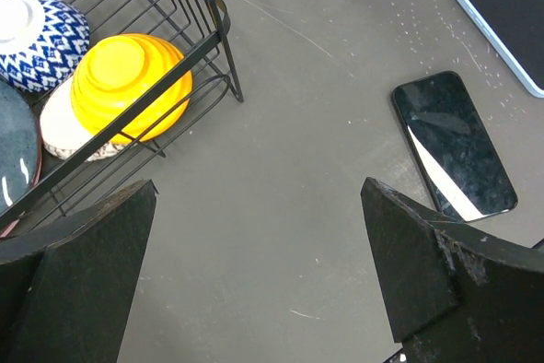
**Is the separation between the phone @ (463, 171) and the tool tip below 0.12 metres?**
no

